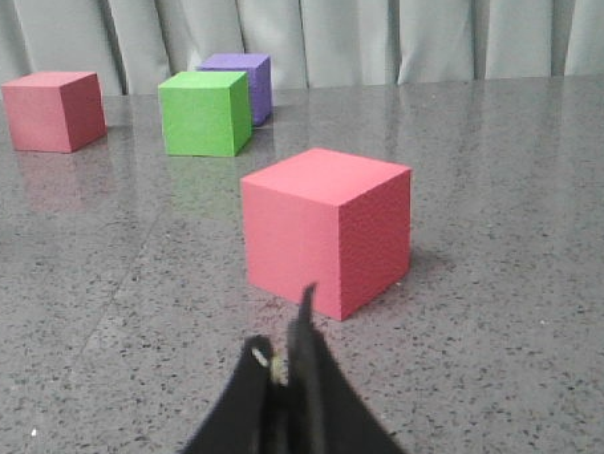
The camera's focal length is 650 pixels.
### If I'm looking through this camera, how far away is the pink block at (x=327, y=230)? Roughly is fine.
About 11 in.

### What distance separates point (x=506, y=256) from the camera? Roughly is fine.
About 14 in.

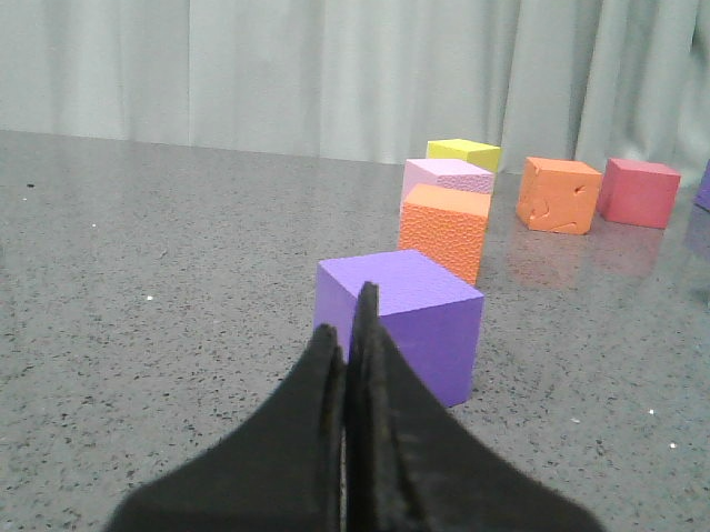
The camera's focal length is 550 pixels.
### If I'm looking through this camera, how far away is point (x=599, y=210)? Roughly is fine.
About 24 in.

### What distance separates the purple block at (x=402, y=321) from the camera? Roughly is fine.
About 9 in.

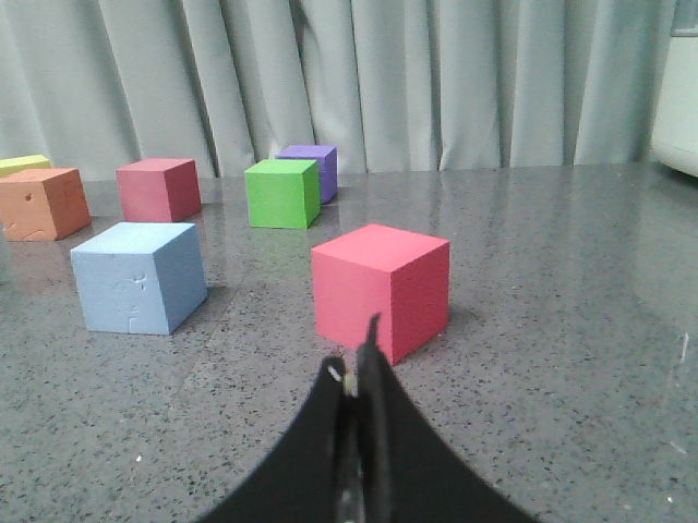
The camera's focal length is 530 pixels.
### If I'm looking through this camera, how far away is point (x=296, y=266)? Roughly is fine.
About 18 in.

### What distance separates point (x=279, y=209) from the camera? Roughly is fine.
About 21 in.

